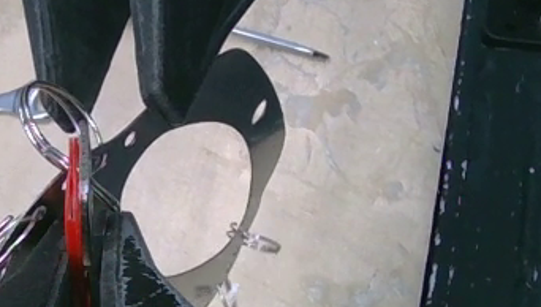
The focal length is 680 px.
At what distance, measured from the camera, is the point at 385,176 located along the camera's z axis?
42.1cm

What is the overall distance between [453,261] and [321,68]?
14.5 cm

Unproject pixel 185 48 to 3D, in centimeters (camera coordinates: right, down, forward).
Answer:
(-1.9, -2.3, 14.9)

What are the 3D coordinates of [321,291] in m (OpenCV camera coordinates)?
(0.026, 0.075, 0.389)

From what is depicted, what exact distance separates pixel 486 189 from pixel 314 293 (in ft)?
0.37

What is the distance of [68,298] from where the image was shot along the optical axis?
0.336 feet

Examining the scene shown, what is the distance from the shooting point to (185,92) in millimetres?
150

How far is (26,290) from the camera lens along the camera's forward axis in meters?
0.10

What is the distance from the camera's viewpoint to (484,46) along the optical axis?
1.495 feet

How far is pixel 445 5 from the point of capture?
18.82 inches

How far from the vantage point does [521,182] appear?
41.1 centimetres

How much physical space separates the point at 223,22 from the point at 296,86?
0.961 ft

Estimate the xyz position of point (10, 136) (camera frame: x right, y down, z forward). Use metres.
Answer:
(-0.179, -0.011, 0.446)

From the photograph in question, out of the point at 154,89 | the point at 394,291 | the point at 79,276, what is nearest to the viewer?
the point at 79,276

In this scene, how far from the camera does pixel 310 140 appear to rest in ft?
1.43

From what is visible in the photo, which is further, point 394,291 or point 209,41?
point 394,291

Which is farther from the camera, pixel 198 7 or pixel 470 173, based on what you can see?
pixel 470 173

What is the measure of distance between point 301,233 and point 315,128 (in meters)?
0.07

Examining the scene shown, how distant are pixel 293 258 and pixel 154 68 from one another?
272 millimetres

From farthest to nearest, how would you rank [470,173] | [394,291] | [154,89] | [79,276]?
[470,173] > [394,291] > [154,89] > [79,276]

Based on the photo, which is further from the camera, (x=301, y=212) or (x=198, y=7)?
(x=301, y=212)

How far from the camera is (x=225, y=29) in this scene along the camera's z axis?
0.16m

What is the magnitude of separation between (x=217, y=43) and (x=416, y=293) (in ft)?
0.86
